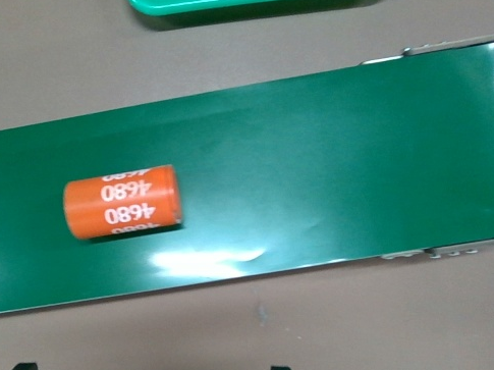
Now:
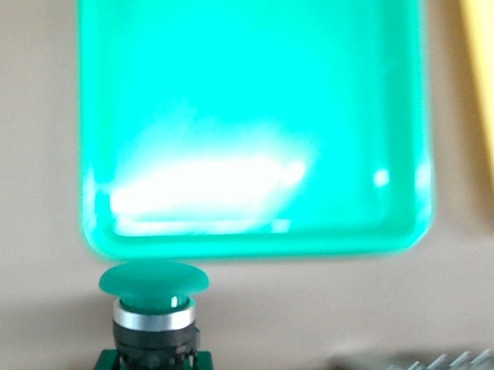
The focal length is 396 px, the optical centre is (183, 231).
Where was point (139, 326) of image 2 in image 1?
moved
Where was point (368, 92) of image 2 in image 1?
out of view
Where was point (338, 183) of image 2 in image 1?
out of view
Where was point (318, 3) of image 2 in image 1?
out of view
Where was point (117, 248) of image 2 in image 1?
[155, 5]
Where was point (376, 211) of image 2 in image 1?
out of view
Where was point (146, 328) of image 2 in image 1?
moved
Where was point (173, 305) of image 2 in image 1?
moved
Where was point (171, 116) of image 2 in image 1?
out of view
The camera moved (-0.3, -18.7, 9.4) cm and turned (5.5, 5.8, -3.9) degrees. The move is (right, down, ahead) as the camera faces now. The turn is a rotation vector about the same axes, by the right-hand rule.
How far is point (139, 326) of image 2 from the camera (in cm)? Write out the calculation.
In image 1: it moved, so can't triangulate
Depth by eye ≈ 12.9 cm
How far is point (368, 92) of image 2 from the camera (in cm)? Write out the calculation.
In image 1: out of view, so can't triangulate
Depth by eye ≈ 31.3 cm
